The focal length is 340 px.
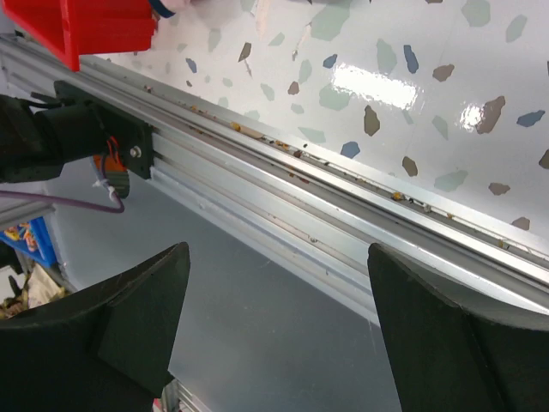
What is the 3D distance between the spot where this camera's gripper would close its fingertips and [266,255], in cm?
18.8

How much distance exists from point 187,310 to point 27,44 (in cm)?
47.0

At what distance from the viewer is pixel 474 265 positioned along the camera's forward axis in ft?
0.71

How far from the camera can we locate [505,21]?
16.1 cm

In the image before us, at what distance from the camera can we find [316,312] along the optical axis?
0.32m

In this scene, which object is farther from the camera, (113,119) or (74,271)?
(74,271)

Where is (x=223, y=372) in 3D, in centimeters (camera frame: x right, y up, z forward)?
(-8.6, -24.1, 50.0)

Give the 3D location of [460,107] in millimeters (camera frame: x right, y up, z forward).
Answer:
(100, 58, 187)

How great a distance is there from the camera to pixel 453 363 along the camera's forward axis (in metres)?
0.08

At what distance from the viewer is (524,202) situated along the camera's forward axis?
0.611 ft

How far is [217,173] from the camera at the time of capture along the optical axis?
0.33 m

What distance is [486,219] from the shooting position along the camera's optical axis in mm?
202

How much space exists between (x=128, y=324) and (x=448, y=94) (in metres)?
0.19

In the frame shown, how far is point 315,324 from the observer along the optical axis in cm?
33.0

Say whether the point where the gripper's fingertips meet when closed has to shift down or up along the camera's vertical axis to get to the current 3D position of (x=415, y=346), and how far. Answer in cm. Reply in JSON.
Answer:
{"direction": "down", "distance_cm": 2.1}

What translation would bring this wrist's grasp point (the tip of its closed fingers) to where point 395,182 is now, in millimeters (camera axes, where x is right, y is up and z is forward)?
(78, 37, 78)

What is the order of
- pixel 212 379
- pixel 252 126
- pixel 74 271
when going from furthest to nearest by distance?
pixel 74 271 → pixel 212 379 → pixel 252 126

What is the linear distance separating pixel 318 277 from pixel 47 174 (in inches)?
12.35

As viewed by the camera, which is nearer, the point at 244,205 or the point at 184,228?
the point at 244,205

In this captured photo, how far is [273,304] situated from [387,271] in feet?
0.82

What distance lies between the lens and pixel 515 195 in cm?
18.8

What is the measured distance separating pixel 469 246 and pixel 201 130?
25.0 cm

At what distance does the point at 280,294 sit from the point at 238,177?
0.13 meters

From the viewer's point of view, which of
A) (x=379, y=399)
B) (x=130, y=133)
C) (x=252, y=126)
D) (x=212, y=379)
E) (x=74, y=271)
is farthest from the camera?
(x=74, y=271)

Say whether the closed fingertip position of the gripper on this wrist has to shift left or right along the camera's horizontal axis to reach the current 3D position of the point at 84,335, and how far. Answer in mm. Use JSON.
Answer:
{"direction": "left", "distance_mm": 40}

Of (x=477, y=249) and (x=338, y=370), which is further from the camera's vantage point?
(x=338, y=370)

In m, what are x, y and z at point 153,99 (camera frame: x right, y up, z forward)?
(-0.138, 0.121, 0.362)
